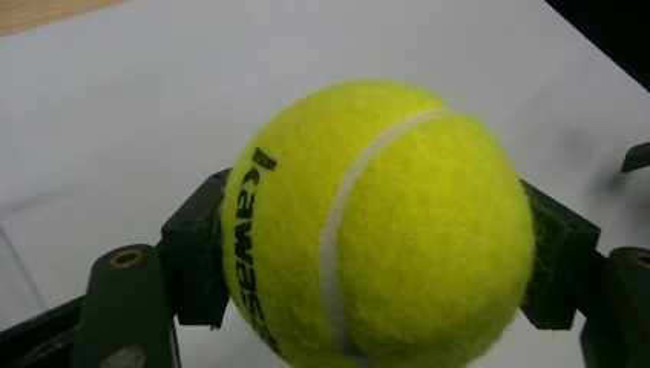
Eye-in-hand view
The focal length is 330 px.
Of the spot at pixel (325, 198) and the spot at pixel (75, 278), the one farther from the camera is the spot at pixel (75, 278).
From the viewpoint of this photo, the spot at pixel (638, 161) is 0.274 m away.
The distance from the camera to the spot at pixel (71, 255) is 0.178 m.
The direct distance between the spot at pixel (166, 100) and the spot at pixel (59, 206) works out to 0.091 m.
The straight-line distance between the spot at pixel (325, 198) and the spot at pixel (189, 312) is 0.049 m.
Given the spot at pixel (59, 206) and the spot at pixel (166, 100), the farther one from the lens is the spot at pixel (166, 100).
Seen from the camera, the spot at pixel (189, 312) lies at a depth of 0.072 m.
